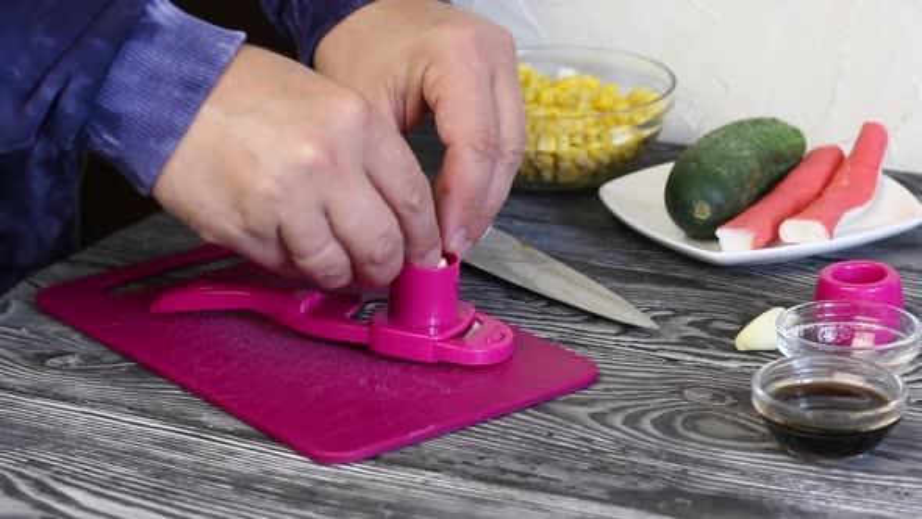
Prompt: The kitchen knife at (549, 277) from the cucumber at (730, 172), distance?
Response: 0.5 feet

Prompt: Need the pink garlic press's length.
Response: 0.6 feet

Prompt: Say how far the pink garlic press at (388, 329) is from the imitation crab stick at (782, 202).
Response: 0.9 feet

